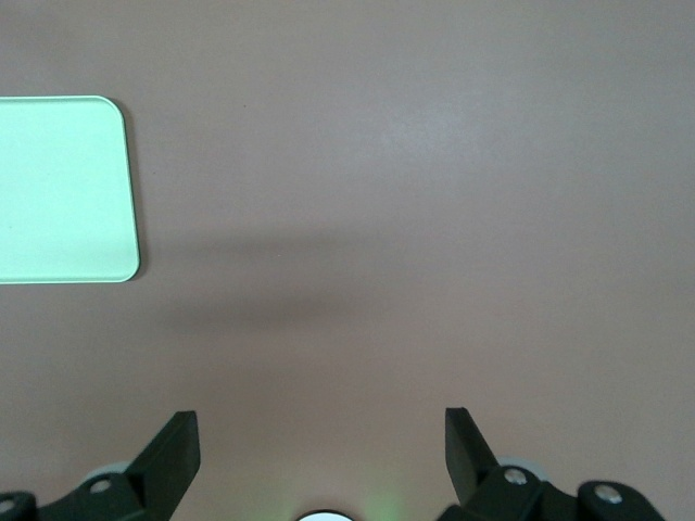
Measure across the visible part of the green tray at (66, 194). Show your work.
Real span ≈ 26.9 cm
Opposite edges: (69, 97), (69, 281)
Span in pixels = 281 − 97 = 184 px
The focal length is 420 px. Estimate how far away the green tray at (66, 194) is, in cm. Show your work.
Depth = focal length × real span / span in pixels = 420 × 26.9 / 184 = 61.4 cm
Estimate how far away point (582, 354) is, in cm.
64.4
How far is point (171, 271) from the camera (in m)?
0.633
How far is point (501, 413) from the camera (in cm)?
66.9
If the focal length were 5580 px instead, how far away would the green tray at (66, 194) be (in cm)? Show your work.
Depth = focal length × real span / span in pixels = 5580 × 26.9 / 184 = 815.8 cm
